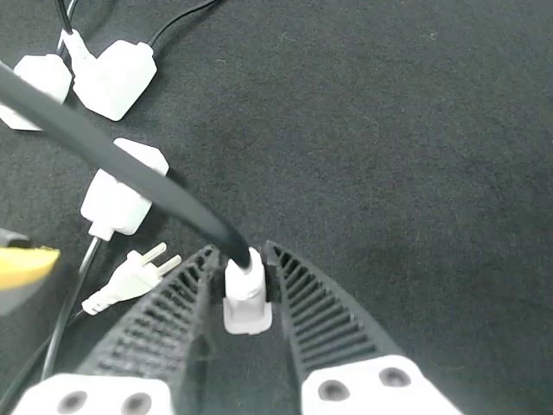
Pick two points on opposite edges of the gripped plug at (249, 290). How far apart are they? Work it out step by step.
Physical size ≈ 1.2 cm
Edge pixels: (225, 290), (265, 290)
Size in the image = 265 - 225 = 40 px
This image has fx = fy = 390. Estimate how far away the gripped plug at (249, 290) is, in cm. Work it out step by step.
Distance from the camera = focal length · physical size / size in the image = 390 · 1.2 / 40 = 11.7 cm
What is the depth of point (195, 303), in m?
0.10
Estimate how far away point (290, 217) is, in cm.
21.6
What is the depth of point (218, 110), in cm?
24.9
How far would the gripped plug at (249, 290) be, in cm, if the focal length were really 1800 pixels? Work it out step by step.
Distance from the camera = focal length · physical size / size in the image = 1800 · 1.2 / 40 = 54.0 cm
